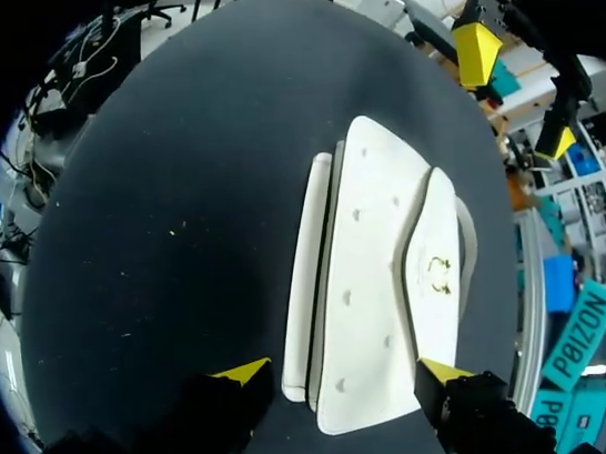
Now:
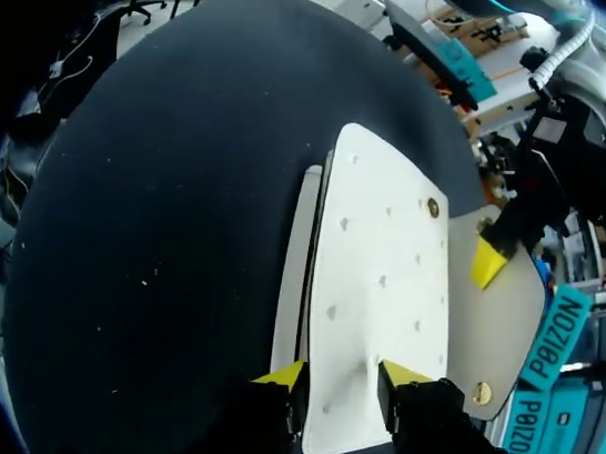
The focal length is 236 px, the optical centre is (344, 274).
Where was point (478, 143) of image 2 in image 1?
[506, 140]
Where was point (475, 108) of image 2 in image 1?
[501, 104]
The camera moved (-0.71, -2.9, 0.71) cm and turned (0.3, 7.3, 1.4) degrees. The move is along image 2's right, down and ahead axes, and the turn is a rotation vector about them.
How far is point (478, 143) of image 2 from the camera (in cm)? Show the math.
Same point in image 1: (506, 140)
Lens distortion: too large to triangulate
Depth by eye ~ 148.8 cm
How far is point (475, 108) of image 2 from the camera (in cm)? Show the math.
Same point in image 1: (501, 104)
Lens distortion: too large to triangulate
Depth by eye ~ 95.3 cm
